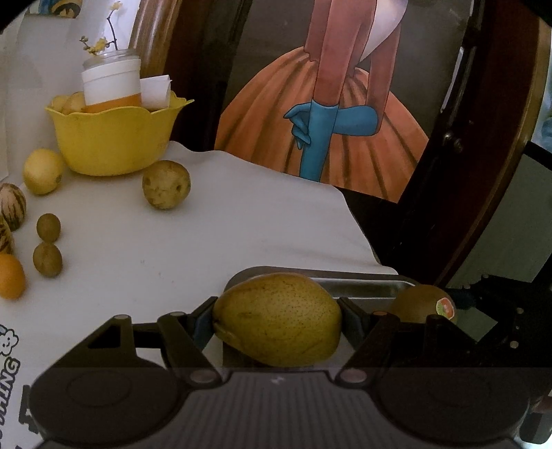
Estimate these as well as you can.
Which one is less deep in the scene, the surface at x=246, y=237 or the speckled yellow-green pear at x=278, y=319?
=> The speckled yellow-green pear at x=278, y=319.
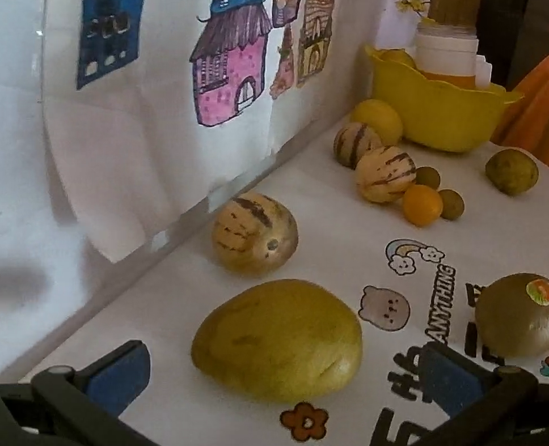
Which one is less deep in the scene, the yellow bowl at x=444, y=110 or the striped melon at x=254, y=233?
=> The striped melon.
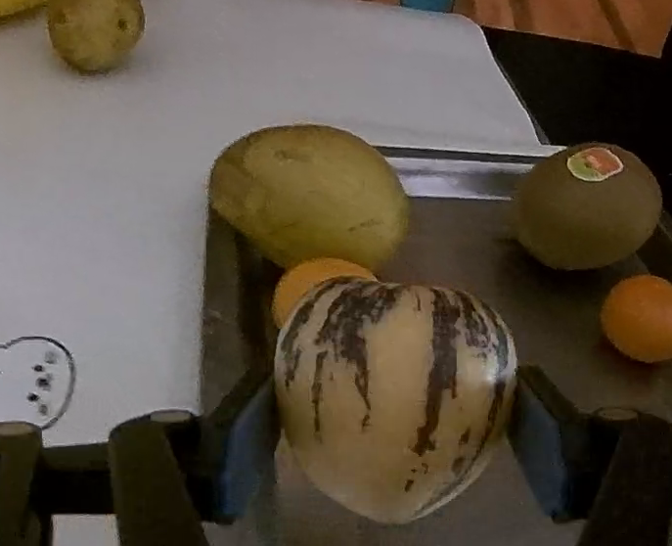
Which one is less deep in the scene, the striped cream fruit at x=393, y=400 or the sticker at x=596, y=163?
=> The striped cream fruit.
